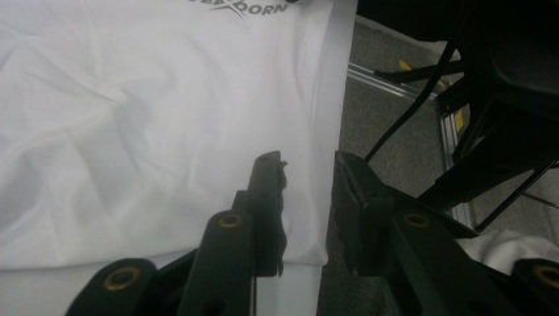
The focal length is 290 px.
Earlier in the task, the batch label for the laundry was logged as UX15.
**Question:** Could you estimate how far the spot at (145, 125) is from the camera? No need to be exact. Answer in a sentence.
**Answer:** It's 0.14 metres away.

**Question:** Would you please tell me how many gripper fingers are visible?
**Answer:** There are two gripper fingers visible.

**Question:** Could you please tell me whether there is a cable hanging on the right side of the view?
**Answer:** Yes, there is.

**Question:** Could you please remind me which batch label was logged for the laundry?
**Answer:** The batch label logged for the laundry was UX15.

**Question:** What is the depth value of the spot at pixel (268, 207)? No need to be exact. Tell me briefly.
**Answer:** Roughly 0.08 metres.

**Question:** Estimate the distance from the camera to the spot at pixel (303, 121). No need to be exact. Answer in a sentence.
**Answer:** The camera is 0.17 metres from the spot at pixel (303, 121).

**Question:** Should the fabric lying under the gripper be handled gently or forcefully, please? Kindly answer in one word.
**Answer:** Gently

